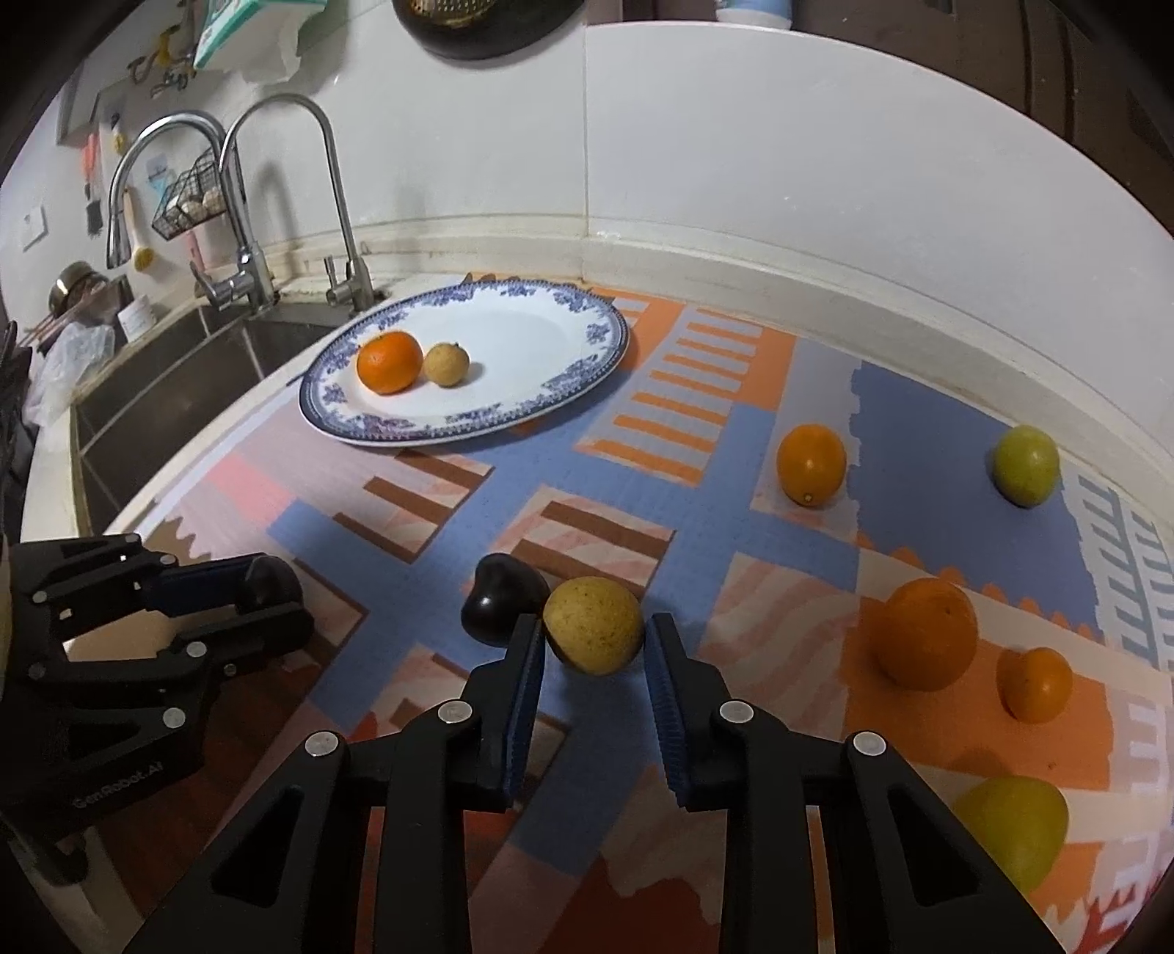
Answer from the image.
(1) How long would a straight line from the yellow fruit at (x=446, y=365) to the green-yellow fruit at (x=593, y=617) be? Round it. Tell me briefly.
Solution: Best guess: 18cm.
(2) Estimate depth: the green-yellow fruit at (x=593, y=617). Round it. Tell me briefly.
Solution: I'd estimate 11cm.
